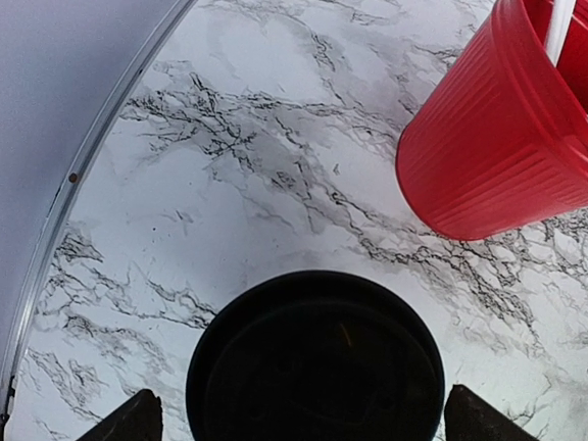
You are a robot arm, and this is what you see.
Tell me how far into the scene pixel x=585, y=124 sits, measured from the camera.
Approximately 83mm.

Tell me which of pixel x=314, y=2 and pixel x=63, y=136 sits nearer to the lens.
Pixel x=63, y=136.

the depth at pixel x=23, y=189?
Approximately 201mm.

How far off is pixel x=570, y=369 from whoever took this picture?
Approximately 208mm.

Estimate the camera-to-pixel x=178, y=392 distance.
Approximately 199mm.

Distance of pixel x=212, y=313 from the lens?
Approximately 211mm.

